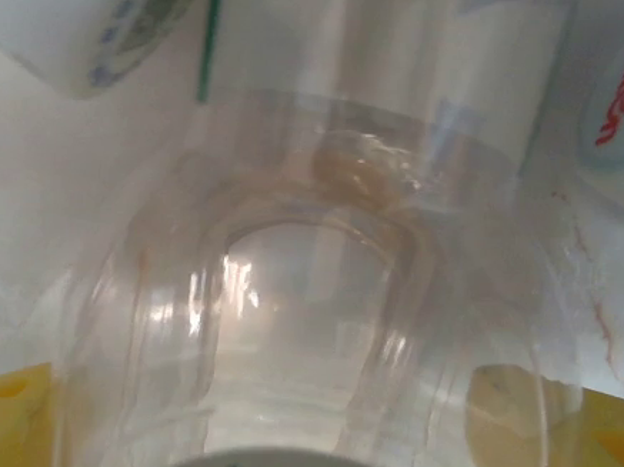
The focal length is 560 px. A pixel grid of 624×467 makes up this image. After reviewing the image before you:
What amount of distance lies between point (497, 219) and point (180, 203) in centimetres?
5.5

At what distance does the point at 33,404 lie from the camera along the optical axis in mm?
76

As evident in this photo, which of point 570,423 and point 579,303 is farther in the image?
point 579,303

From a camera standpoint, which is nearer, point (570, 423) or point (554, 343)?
point (570, 423)

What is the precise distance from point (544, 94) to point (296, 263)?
0.049m

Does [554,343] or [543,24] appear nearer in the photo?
[543,24]

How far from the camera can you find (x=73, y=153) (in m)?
0.100

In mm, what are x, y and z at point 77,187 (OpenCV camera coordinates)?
(-44, -9, 103)

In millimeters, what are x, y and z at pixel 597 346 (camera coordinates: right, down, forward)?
(52, 20, 108)

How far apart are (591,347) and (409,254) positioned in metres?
0.040

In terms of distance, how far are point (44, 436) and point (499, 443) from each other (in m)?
0.067

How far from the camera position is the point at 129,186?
0.101 meters

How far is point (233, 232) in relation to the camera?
0.093m

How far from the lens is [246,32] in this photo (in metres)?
0.086

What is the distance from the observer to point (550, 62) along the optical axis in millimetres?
90

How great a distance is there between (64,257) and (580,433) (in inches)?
3.59

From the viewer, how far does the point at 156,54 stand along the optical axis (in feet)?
0.306

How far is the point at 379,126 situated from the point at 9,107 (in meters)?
0.067

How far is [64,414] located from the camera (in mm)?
85

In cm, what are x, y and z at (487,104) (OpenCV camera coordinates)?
(2.8, -2.1, 9.1)

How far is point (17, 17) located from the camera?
54 mm
